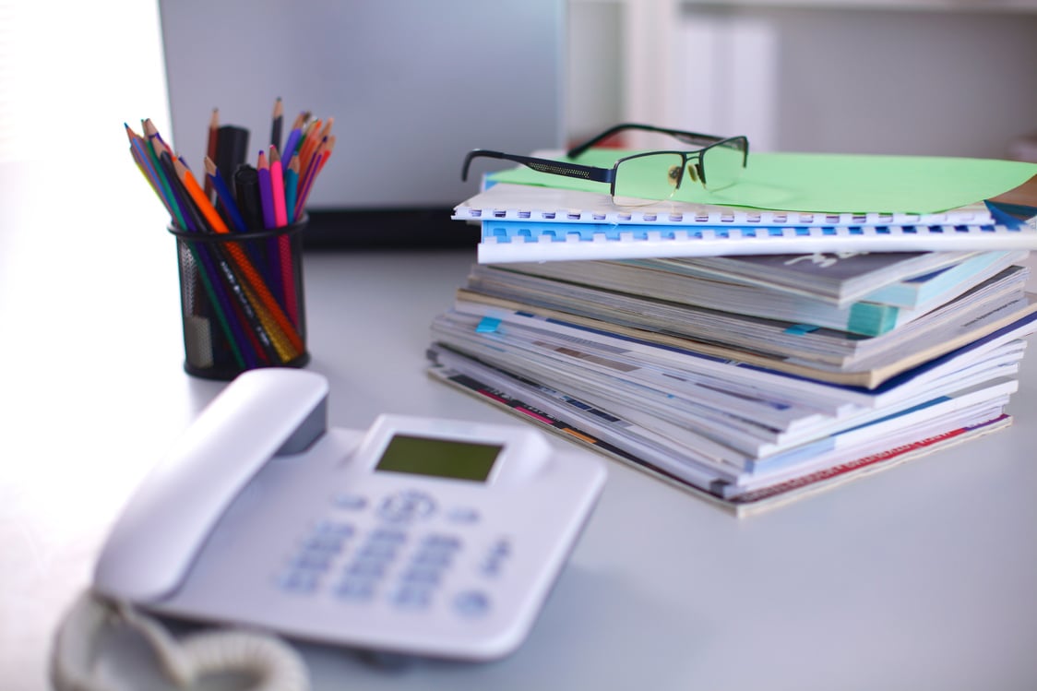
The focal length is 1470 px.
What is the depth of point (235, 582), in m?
0.66
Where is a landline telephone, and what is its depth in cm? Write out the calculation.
Position in the image: (351, 526)
Edge pixels: (118, 522), (578, 530)
Size in pixels = sqrt((578 - 118)^2 + (530 - 522)^2) = 460 px
Real size: about 21.1 cm
Depth = focal length * real size / size in pixels = 1470 * 21.1 / 460 = 67.4 cm
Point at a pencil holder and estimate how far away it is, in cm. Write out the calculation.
Position in the image: (241, 299)
Edge pixels: (239, 374), (243, 232)
Size in pixels = sqrt((243 - 239)^2 + (374 - 232)^2) = 142 px
Real size: about 9.1 cm
Depth = focal length * real size / size in pixels = 1470 * 9.1 / 142 = 94.2 cm
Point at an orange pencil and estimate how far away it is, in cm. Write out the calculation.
Position in the image: (240, 257)
Edge pixels: (175, 158), (302, 351)
Size in pixels = sqrt((302 - 175)^2 + (351 - 158)^2) = 231 px
Real size: about 14.5 cm
Depth = focal length * real size / size in pixels = 1470 * 14.5 / 231 = 92.3 cm
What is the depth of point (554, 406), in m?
0.87
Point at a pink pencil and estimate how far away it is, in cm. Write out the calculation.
Position in the image: (282, 240)
Edge pixels: (272, 147), (292, 323)
Size in pixels = sqrt((292 - 272)^2 + (323 - 147)^2) = 177 px
Real size: about 11.4 cm
Depth = focal length * real size / size in pixels = 1470 * 11.4 / 177 = 94.7 cm
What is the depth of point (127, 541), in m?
0.65
